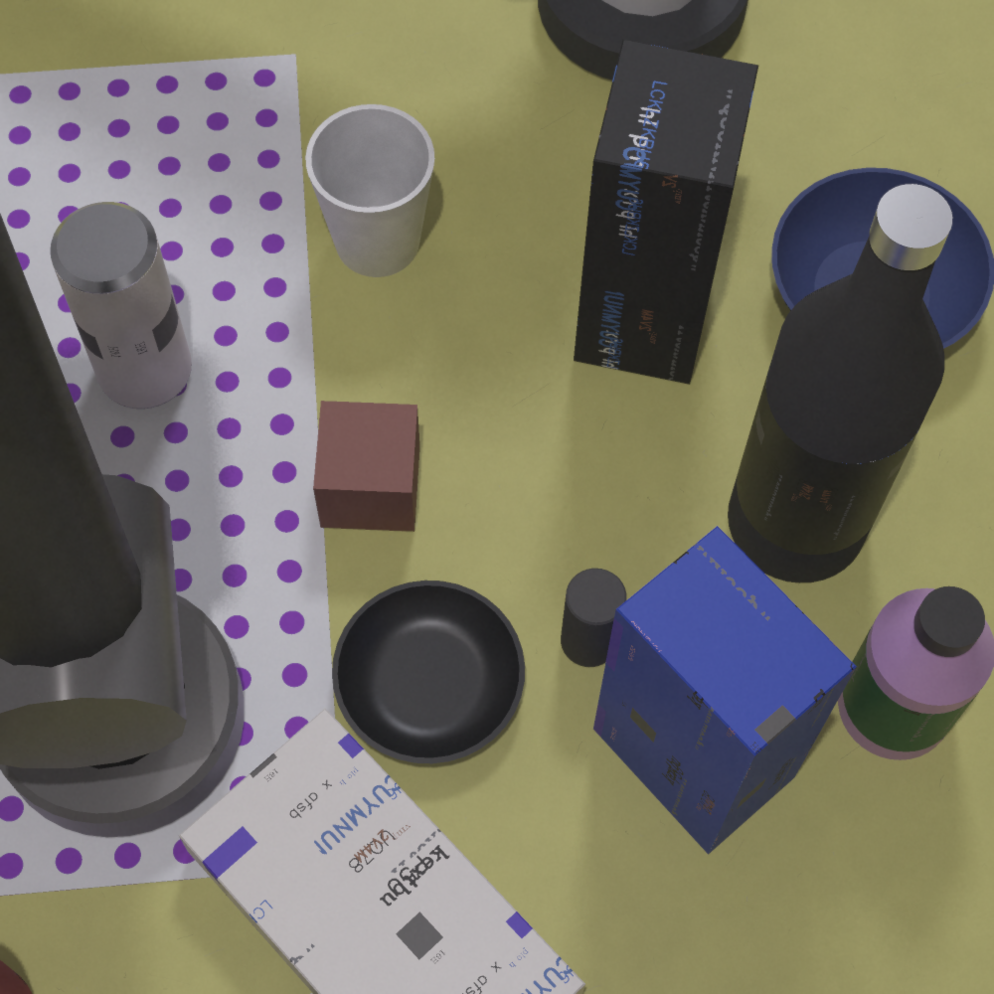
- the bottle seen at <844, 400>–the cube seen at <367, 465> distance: 10.5 in
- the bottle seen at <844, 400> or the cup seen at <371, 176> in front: the bottle
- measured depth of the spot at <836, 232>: 43.0 in
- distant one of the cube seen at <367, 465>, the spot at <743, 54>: the spot at <743, 54>
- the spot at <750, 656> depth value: 31.9 in
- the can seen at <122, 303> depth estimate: 37.2 in
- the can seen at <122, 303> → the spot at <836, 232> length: 16.3 in
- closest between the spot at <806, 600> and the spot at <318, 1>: the spot at <806, 600>
